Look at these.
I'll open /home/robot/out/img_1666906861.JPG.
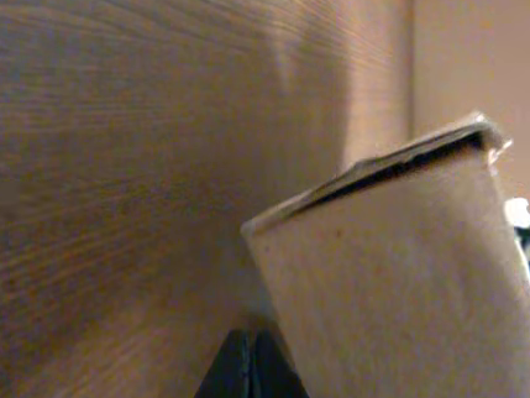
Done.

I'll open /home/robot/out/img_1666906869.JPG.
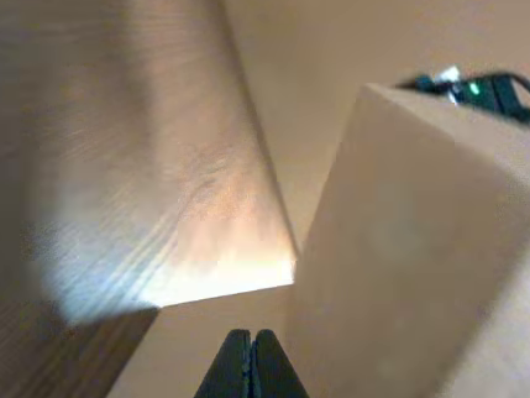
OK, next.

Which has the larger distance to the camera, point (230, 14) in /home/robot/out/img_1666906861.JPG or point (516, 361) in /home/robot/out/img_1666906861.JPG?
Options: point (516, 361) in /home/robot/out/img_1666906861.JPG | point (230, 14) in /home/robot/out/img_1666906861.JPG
point (230, 14) in /home/robot/out/img_1666906861.JPG
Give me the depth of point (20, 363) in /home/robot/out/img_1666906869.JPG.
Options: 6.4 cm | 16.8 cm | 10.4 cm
16.8 cm
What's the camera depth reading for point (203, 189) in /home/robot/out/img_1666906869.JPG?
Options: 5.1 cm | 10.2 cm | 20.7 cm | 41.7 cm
41.7 cm
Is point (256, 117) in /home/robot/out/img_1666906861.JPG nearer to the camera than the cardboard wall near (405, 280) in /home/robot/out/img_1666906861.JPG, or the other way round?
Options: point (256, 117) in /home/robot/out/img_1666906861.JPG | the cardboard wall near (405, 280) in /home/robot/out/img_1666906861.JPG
the cardboard wall near (405, 280) in /home/robot/out/img_1666906861.JPG
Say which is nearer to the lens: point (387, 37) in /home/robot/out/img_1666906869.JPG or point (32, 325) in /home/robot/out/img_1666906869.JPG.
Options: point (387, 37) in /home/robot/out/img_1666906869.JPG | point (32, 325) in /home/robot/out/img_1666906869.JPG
point (32, 325) in /home/robot/out/img_1666906869.JPG
